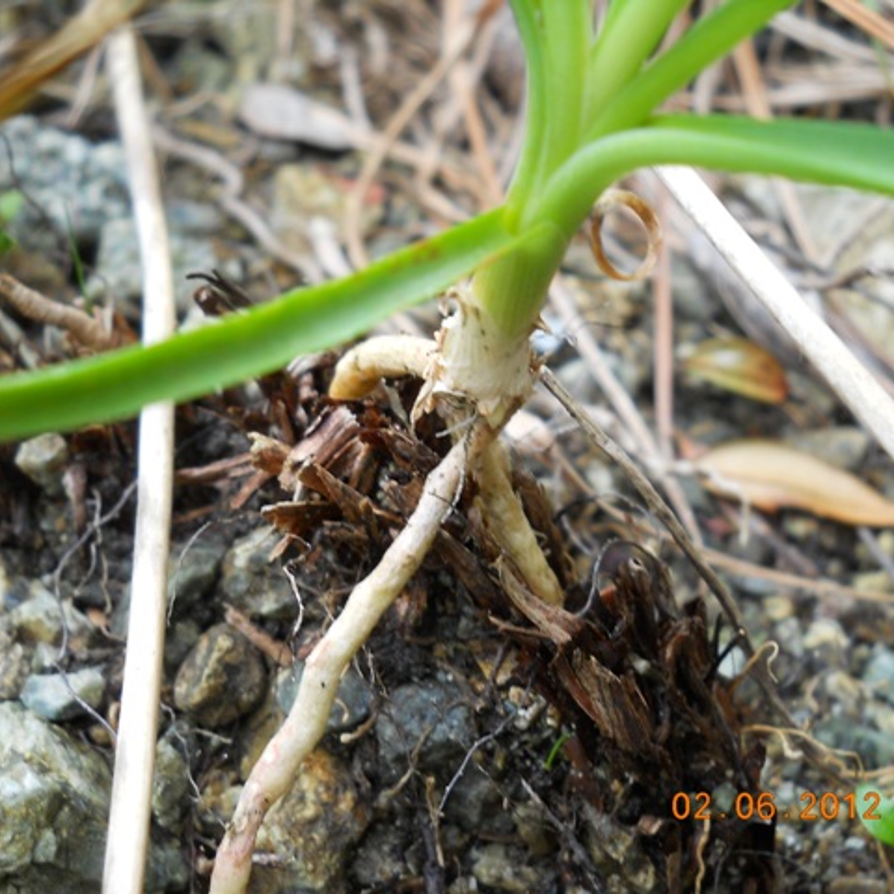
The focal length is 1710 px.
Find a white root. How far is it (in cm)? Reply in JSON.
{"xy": [514, 526], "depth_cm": 22.3}
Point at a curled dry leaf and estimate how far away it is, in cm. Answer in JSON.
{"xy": [794, 485], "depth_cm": 28.9}
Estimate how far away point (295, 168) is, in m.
0.334
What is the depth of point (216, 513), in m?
0.245
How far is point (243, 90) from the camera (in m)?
0.346
